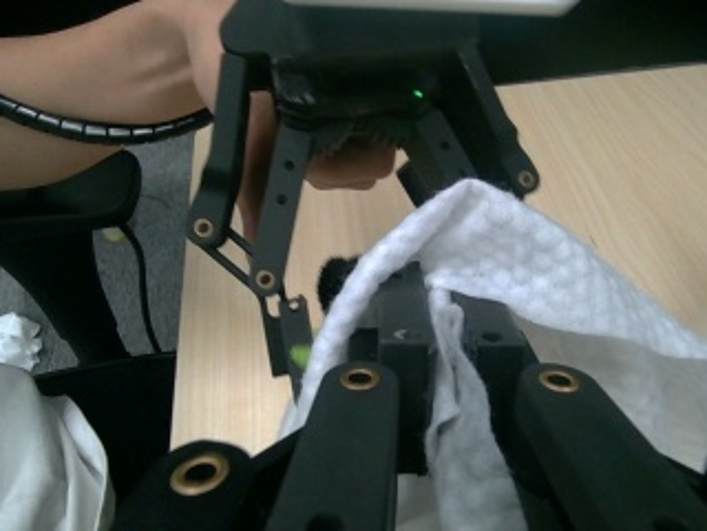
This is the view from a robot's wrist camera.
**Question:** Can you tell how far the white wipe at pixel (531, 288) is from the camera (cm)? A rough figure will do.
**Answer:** 10 cm

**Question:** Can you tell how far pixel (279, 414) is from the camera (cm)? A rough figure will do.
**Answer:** 33 cm

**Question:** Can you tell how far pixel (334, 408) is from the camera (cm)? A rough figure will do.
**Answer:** 6 cm

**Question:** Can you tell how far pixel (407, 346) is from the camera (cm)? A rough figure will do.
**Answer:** 8 cm

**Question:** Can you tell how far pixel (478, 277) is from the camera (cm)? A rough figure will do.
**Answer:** 10 cm

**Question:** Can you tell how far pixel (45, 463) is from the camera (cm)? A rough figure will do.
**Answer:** 36 cm

